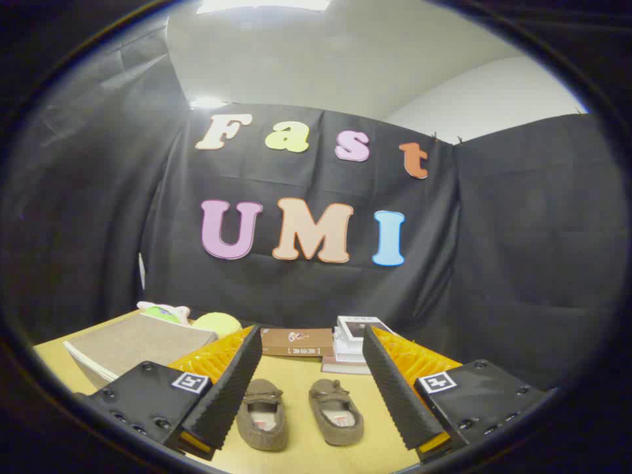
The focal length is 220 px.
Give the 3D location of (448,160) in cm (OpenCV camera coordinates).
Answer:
(91.0, -62.0, 119.9)

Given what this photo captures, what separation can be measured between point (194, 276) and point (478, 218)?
5.228 feet

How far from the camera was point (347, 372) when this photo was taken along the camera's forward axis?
491 millimetres

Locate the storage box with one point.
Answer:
(140, 342)

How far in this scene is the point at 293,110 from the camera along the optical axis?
1069 millimetres

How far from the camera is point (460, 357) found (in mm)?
795

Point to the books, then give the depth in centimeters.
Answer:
(324, 342), 60.0 centimeters

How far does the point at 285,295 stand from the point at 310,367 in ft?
1.696

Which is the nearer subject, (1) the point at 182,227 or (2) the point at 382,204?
(1) the point at 182,227

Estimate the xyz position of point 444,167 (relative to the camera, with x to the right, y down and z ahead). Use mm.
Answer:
(851, -543, 1191)

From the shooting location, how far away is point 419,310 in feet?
3.458

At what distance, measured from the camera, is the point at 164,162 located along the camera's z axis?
87.3cm

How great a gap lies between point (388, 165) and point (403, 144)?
24.6 centimetres

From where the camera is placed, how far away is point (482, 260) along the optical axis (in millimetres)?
908

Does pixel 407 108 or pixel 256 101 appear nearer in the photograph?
pixel 256 101

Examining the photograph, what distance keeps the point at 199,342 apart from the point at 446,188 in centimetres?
146.3

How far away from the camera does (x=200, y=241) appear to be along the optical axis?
0.954 meters

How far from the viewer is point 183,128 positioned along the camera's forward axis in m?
0.899
